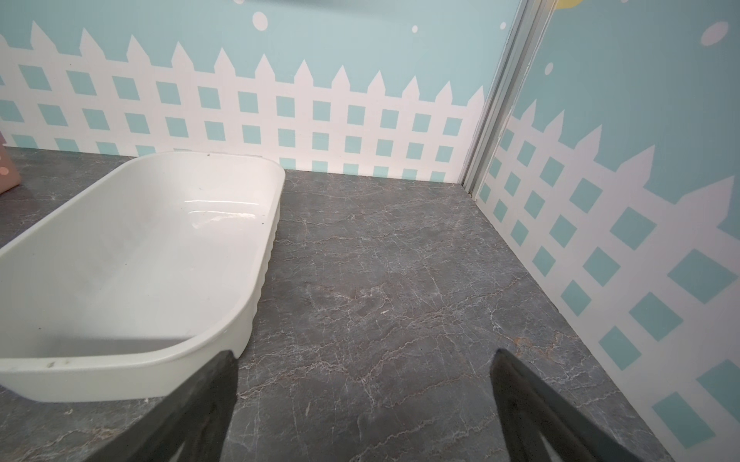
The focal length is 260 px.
**Question:** Find which of the spot at [377, 342] and the spot at [294, 41] lies farther from the camera. Answer in JSON.
**Answer:** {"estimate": "spot at [294, 41]"}

**Question:** How far away from the viewer does the spot at [163, 159] sit? I need it in cm. Answer in JSON.
**Answer:** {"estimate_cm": 29.6}

**Question:** Depth reading at the spot at [117, 103]? I need it in cm. Answer in JSON.
**Answer:** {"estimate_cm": 41.1}

